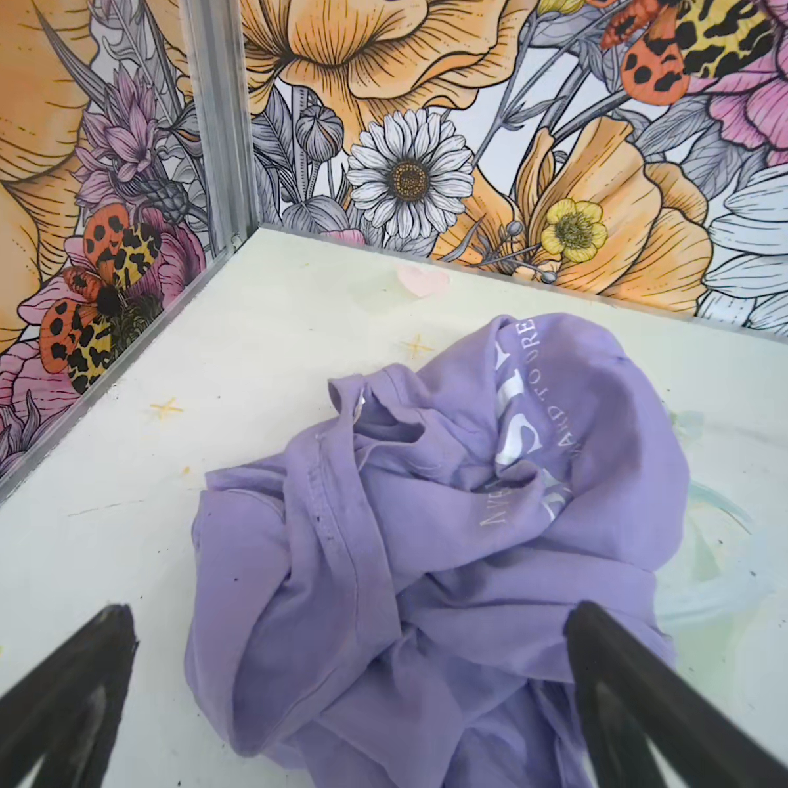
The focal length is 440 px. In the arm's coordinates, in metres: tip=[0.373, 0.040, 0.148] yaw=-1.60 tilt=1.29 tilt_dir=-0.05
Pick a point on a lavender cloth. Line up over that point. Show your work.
Lavender cloth: pixel (404, 551)
Where the gripper would land: (336, 734)
Offset right in the picture ≈ 0.026 m
Offset up in the picture ≈ 0.050 m
Picture right, in the arm's axes = (cos(yaw), sin(yaw)) = (cos(-1.60), sin(-1.60)) = (-0.029, -1.000)
Picture up, in the arm's axes = (-sin(yaw), cos(yaw)) = (1.000, -0.029)
Move = offset right × picture right + offset up × picture up = 0.026 × (-0.029, -1.000) + 0.050 × (1.000, -0.029) = (0.049, -0.027) m
Target = tip + move = (0.373, 0.040) + (0.049, -0.027) = (0.422, 0.013) m
Length of the move = √(0.049² + (-0.027)²) = 0.056 m
Lined up before the move (within 0.02 m)? 0.056 ≥ 0.02, so no
